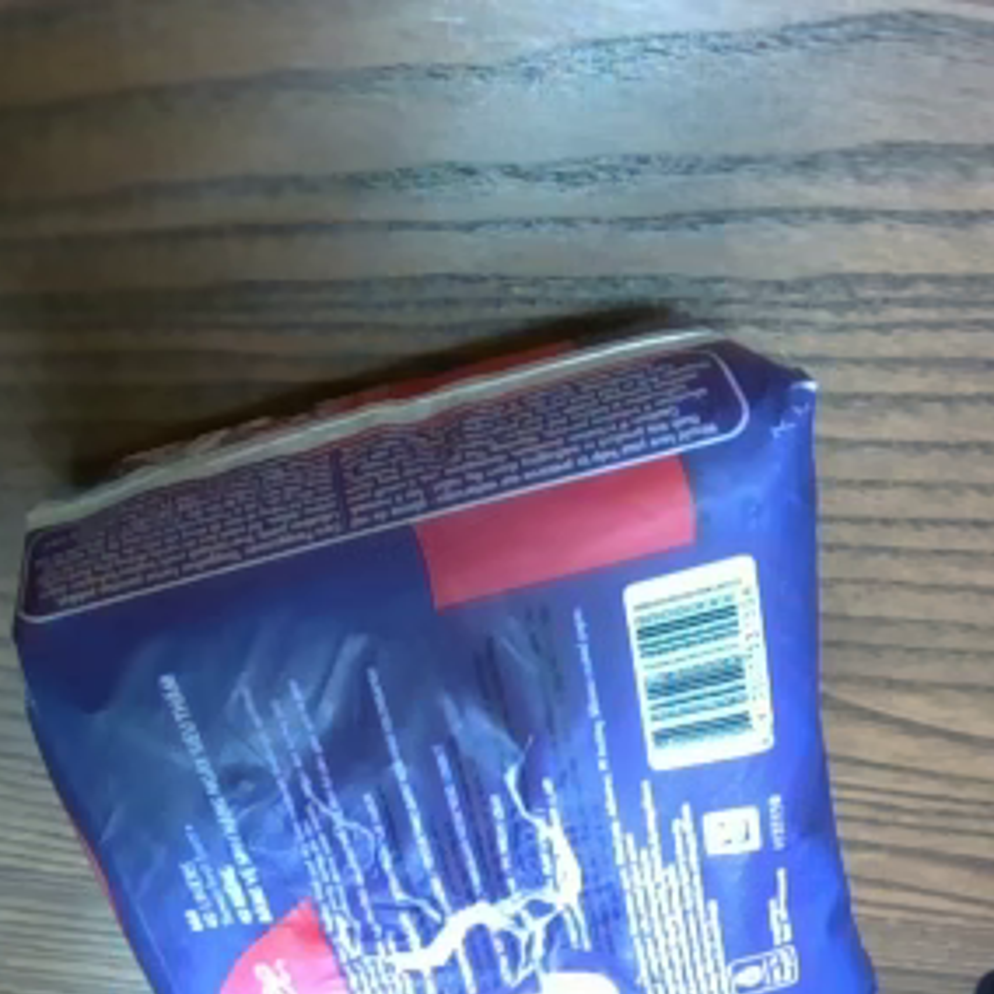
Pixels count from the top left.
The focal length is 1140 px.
Suppose the frame gets spun around a half turn. Would the pack near (414, 624) then be to the left or right of the barcode near (694, 610)? -> Right
If I exchange the positions of the pack near (414, 624) and the barcode near (694, 610), which way does the pack near (414, 624) travel in this photo, right or left? -> Right
